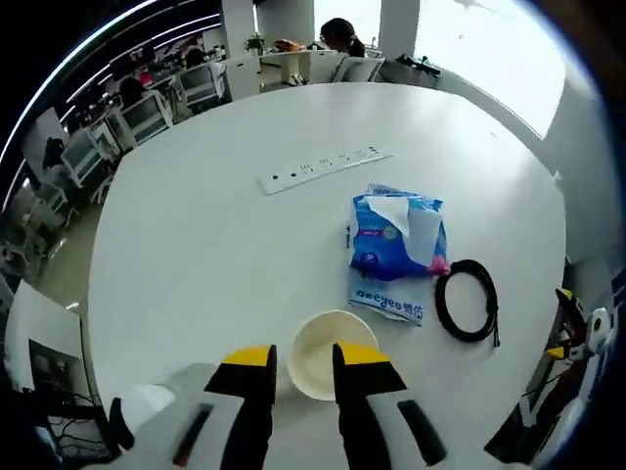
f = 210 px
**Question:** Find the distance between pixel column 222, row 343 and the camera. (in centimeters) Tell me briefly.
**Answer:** Along the camera's viewing axis, pixel column 222, row 343 is 18.9 centimeters out.

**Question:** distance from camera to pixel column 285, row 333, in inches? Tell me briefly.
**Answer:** Pixel column 285, row 333 appears at a camera distance of 7.7 inches.

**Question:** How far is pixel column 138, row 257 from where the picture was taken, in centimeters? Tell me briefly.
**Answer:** From the viewpoint of this photo, pixel column 138, row 257 is 24.5 centimeters away.

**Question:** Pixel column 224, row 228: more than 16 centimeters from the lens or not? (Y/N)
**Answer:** Y.

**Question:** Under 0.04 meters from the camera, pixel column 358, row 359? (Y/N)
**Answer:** N.

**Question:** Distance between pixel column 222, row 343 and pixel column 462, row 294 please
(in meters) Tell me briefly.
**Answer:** Going straight from pixel column 222, row 343 to pixel column 462, row 294 covers 0.290 meters.

